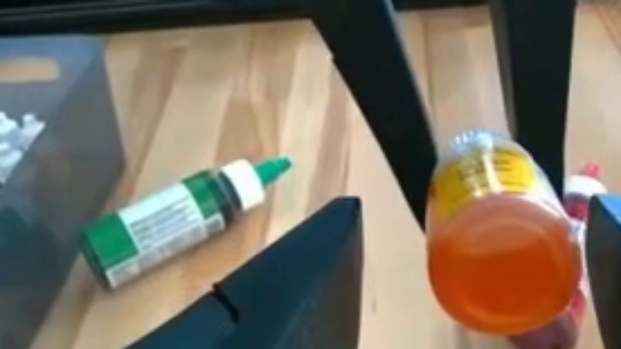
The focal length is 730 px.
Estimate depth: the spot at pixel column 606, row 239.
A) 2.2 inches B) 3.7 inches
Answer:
B)
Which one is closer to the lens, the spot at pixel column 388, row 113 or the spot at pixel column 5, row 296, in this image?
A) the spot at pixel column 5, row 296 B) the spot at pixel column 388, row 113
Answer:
B)
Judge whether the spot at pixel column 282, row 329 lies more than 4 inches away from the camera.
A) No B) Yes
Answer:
A)
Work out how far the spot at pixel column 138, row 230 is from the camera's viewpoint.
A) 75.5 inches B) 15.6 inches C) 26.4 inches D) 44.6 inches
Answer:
B)
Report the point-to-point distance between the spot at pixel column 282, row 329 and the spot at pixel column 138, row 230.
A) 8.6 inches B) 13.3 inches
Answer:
B)
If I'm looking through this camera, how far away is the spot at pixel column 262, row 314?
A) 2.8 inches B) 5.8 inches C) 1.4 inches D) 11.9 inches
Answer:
A)
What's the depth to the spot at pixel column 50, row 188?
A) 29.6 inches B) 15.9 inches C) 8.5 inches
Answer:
B)
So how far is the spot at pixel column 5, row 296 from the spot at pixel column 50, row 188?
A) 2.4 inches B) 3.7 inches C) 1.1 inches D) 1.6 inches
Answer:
A)
